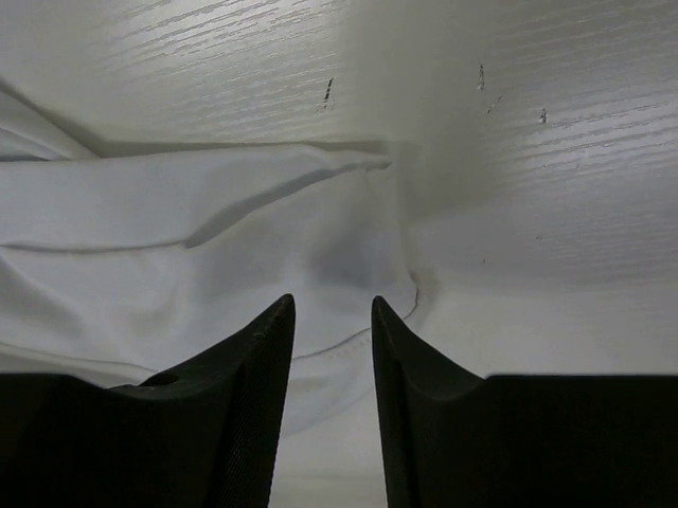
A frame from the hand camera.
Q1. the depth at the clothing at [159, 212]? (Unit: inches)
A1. Around 6.7 in.

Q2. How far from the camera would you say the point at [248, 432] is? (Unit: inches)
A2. Approximately 3.4 in.

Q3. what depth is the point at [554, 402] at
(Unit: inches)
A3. About 1.3 in.

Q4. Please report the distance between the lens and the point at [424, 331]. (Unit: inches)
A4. About 7.7 in.

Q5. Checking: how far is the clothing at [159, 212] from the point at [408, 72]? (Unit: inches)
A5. It comes to 4.4 in.

